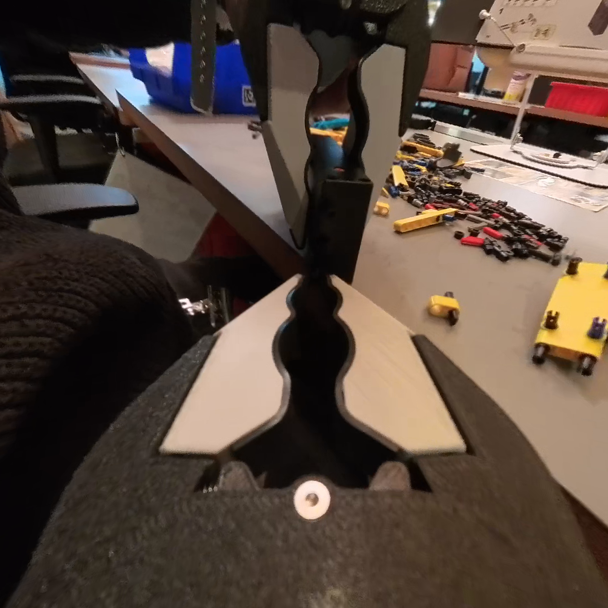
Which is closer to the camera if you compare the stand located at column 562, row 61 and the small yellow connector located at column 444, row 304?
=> Pretty sure it's the small yellow connector.
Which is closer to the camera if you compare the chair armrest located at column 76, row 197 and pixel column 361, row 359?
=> Pretty sure it's pixel column 361, row 359.
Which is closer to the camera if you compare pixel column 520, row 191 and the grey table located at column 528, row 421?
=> Pretty sure it's the grey table located at column 528, row 421.
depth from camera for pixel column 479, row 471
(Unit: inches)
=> Looks like 2.3 inches.
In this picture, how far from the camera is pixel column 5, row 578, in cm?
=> 8.1 centimetres, roughly.
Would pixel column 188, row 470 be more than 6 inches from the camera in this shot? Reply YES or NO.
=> NO.
